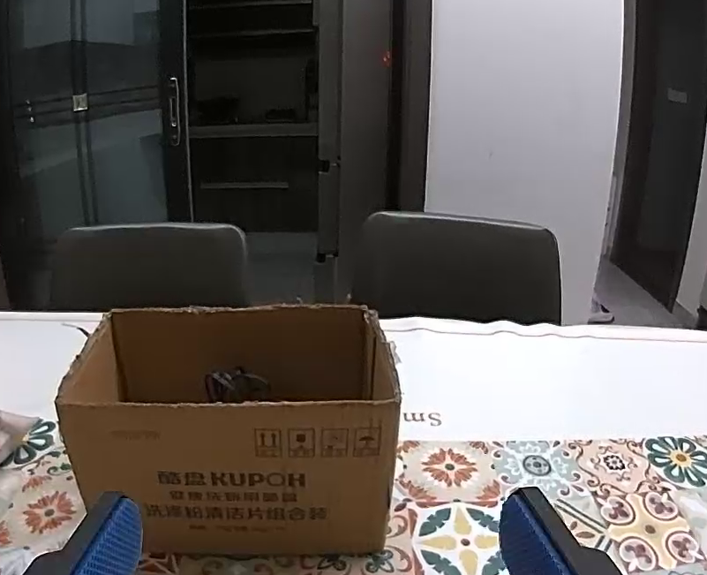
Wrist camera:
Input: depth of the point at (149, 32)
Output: 147.5 cm
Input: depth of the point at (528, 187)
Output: 155.3 cm
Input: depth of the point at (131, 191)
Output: 166.5 cm
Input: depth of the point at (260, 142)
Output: 338.5 cm
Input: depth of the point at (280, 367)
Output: 47.5 cm
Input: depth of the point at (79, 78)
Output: 151.3 cm
